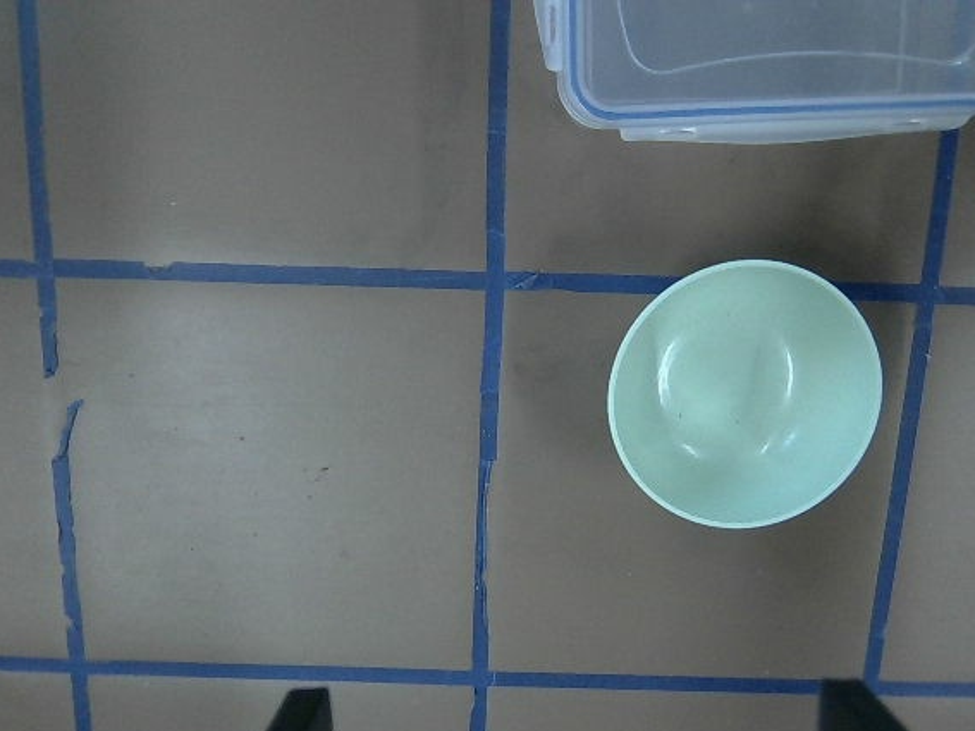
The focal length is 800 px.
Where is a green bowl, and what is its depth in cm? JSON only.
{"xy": [745, 393], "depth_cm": 44.7}
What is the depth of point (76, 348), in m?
0.445
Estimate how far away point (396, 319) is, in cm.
44.2
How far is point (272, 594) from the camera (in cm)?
47.8
